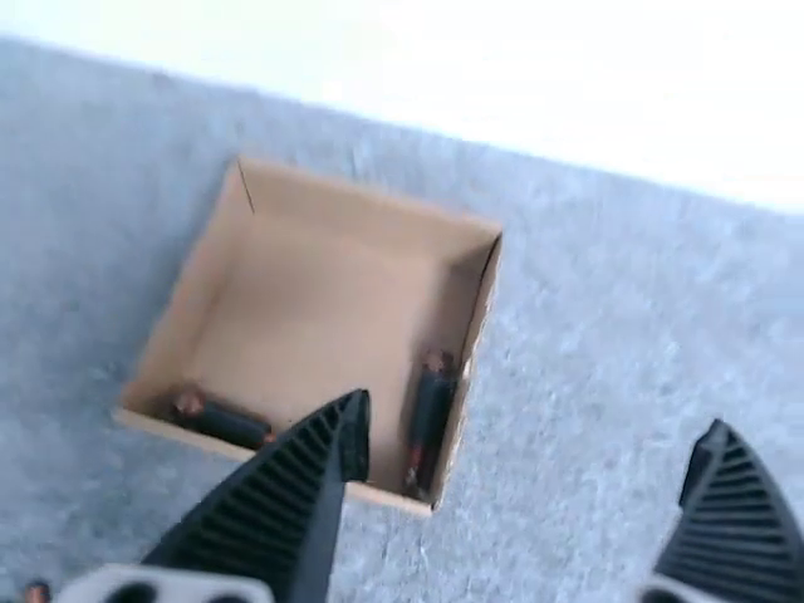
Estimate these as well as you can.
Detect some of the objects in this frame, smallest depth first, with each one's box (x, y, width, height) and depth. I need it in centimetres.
black cylindrical battery: [171, 387, 103, 63], 29.1 cm
black cylindrical battery: [405, 350, 50, 147], 30.5 cm
open cardboard box: [117, 158, 384, 356], 33.8 cm

